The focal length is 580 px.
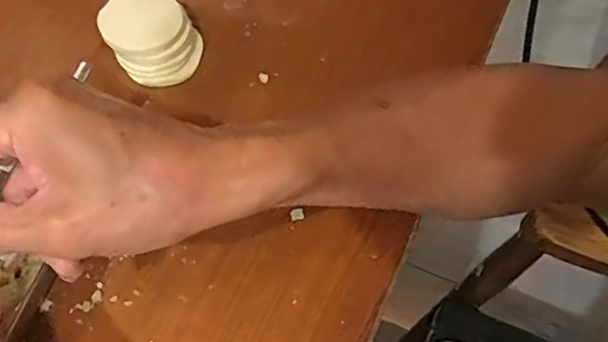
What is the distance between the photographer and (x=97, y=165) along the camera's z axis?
22.4cm

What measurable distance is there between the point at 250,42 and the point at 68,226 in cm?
24.2

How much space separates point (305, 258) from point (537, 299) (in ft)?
3.349

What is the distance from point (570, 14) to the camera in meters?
1.747

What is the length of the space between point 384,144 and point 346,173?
2.4 cm

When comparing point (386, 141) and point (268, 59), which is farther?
point (268, 59)

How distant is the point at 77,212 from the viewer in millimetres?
222

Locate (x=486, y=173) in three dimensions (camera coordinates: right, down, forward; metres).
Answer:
(0.091, 0.002, 0.319)

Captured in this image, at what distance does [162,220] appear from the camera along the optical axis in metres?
0.233

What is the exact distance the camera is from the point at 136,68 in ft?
1.303

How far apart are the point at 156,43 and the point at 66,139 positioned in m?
0.185

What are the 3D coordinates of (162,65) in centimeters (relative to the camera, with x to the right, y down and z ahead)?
(-9.8, -7.2, 39.5)

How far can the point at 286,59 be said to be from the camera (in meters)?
0.419

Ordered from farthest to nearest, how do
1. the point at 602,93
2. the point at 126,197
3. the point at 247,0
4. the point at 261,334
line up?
1. the point at 247,0
2. the point at 602,93
3. the point at 261,334
4. the point at 126,197

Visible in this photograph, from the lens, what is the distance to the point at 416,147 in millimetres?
300

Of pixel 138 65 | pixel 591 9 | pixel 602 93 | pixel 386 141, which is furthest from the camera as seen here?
pixel 591 9

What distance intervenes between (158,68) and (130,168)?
0.185 m

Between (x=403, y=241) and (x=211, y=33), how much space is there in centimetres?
20.3

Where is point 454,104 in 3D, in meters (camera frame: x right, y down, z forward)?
(0.074, -0.033, 0.315)

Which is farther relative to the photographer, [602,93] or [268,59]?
[268,59]

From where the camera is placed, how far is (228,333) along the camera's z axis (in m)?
0.320

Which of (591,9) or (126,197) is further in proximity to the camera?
(591,9)

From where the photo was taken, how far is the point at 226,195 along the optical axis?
24.8 cm
